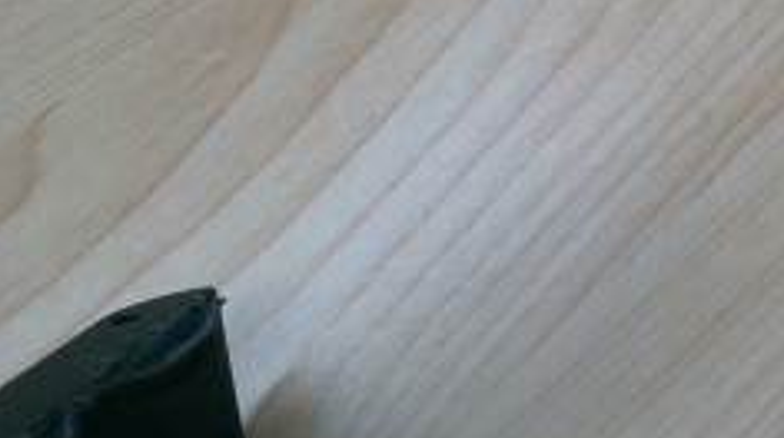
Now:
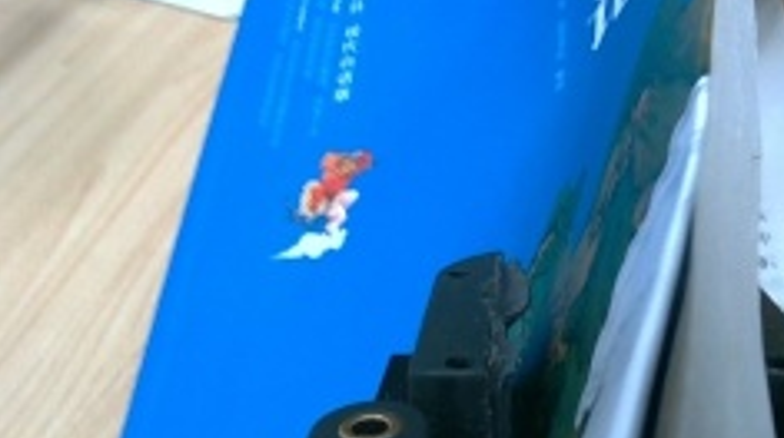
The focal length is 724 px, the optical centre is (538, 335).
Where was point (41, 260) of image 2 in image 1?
out of view
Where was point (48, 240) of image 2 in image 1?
out of view
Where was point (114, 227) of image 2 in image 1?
out of view
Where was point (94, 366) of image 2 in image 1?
out of view
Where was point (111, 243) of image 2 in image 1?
out of view
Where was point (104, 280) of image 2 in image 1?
out of view
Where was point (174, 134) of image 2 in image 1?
out of view
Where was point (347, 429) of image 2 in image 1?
on the gripper
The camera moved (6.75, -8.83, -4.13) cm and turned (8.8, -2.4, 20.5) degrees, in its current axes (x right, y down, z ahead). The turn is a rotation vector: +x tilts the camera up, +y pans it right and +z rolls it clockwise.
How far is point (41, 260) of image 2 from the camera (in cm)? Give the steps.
Match in image 1: out of view, so can't triangulate
Depth by eye ~ 23.8 cm
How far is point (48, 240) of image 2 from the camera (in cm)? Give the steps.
Match in image 1: out of view, so can't triangulate
Depth by eye ~ 24.2 cm
